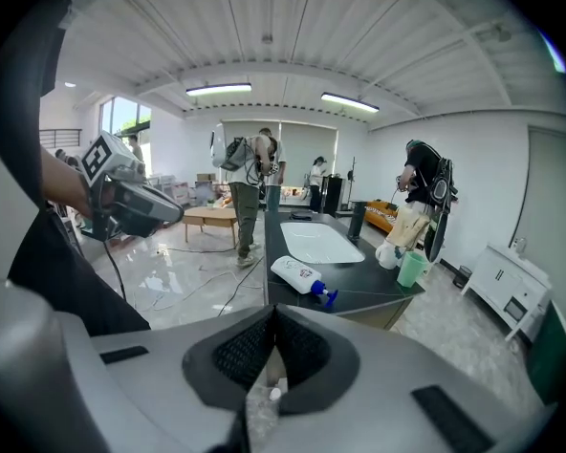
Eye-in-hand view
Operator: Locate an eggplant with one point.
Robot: I don't see any eggplant in this image.
Operator: How far does the camera sit from point (x=179, y=166)?
Robot: 348 centimetres
Operator: What's the camera's distance to the blue cap?
Robot: 29 centimetres
